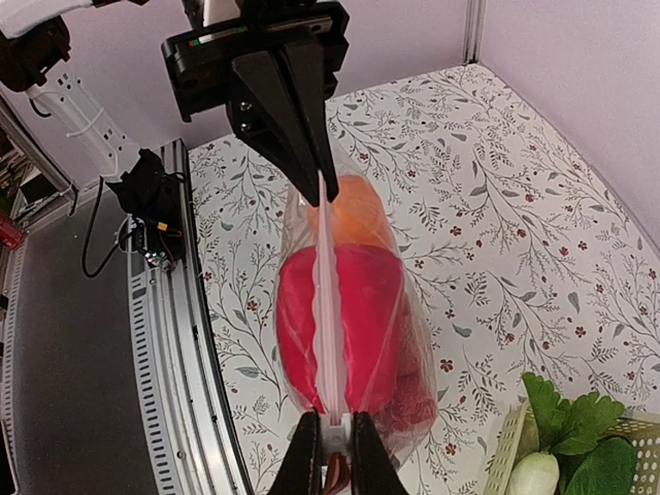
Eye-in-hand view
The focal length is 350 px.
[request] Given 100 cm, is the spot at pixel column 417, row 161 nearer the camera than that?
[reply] Yes.
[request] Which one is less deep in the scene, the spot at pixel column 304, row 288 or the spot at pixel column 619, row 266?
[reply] spot at pixel column 304, row 288
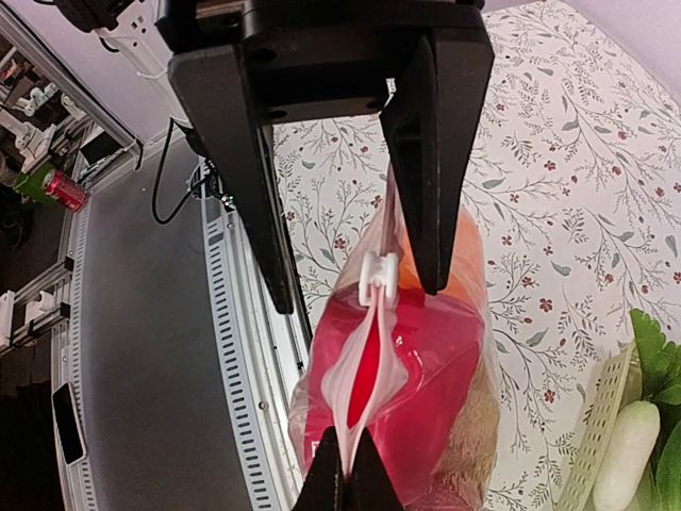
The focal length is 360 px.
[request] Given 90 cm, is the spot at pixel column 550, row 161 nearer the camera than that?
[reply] Yes.
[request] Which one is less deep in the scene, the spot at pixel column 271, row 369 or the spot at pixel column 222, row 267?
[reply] spot at pixel column 271, row 369
